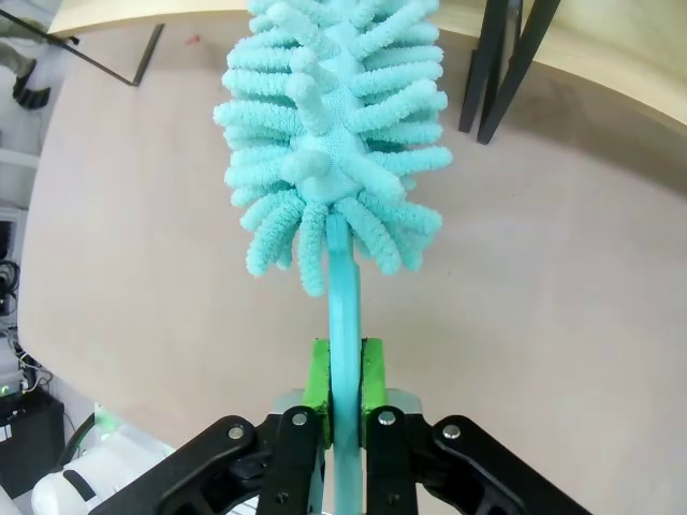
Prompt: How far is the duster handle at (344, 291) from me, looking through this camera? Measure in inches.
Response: 4.4in

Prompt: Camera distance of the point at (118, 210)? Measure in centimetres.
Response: 42.4cm

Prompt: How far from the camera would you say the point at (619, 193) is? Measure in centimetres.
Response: 31.1cm

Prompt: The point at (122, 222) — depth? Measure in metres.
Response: 0.422m

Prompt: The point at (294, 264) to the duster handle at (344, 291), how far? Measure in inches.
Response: 10.7in

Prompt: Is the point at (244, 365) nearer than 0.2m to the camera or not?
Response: No

